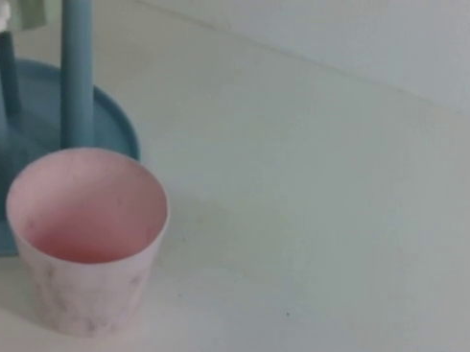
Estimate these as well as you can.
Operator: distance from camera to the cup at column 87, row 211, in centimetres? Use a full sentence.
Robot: The camera sees the cup at column 87, row 211 at a depth of 33.5 cm.
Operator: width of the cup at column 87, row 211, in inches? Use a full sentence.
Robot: In reality, the cup at column 87, row 211 is 2.9 in wide.
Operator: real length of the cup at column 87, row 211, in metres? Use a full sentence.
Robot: The overall length of the cup at column 87, row 211 works out to 0.104 m.
